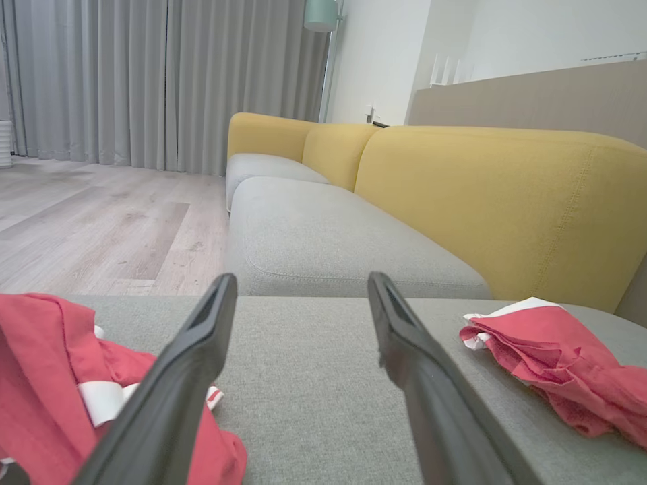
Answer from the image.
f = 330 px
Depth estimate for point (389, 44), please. About 83.1 inches
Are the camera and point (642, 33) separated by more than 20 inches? Yes
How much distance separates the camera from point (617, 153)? About 26.8 inches
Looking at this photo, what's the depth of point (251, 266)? About 24.4 inches
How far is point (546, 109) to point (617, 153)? About 19.1 inches
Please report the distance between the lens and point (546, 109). About 42.7 inches
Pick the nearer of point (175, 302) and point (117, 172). Point (175, 302)
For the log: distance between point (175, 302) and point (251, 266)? About 9.9 inches
